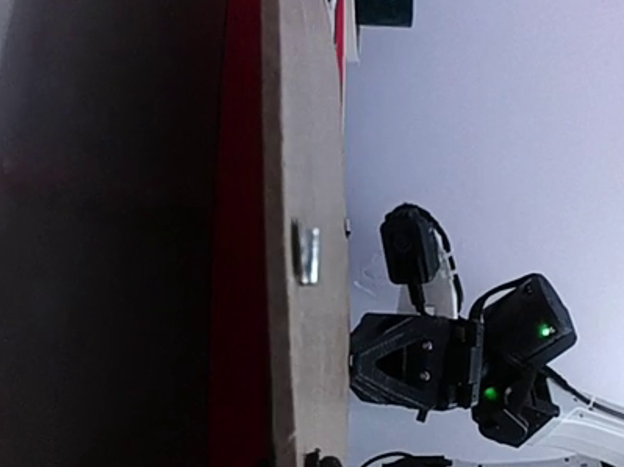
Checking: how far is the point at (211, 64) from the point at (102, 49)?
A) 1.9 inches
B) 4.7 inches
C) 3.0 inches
C
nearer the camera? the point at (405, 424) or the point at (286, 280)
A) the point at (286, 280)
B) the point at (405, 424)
A
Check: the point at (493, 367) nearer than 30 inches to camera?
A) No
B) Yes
B
